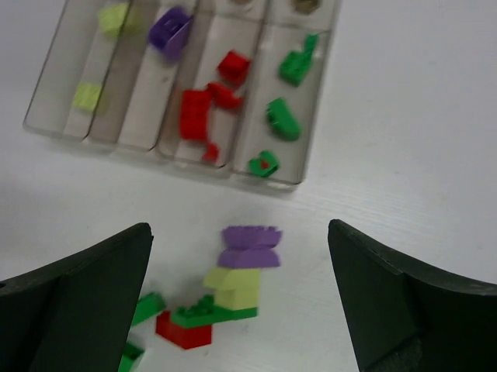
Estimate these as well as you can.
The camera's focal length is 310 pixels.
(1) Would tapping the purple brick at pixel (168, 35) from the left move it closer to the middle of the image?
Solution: yes
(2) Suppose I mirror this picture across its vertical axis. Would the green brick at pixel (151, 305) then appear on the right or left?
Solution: right
